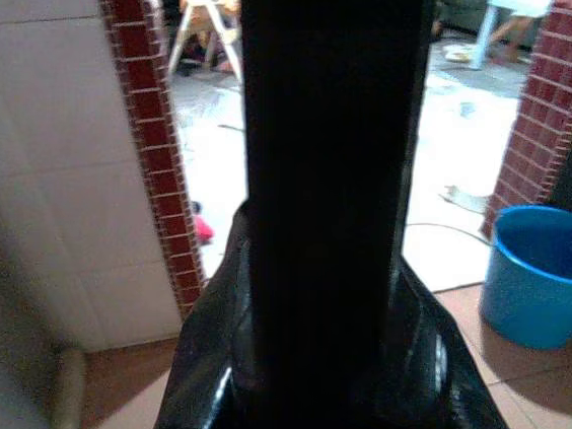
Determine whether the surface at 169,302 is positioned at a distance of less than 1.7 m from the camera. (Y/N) Y
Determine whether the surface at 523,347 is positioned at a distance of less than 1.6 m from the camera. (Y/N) Y
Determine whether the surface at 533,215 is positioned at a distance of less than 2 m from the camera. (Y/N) Y
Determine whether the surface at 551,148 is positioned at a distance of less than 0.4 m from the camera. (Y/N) N
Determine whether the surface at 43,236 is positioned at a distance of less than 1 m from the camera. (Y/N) Y
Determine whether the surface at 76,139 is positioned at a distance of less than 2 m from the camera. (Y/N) Y
